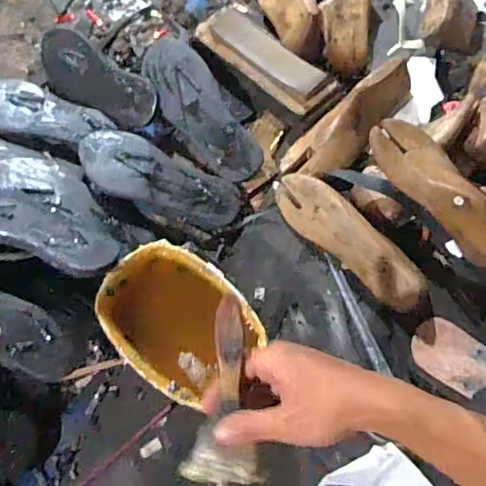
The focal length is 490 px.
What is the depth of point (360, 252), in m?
0.61
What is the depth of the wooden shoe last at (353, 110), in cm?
71.4
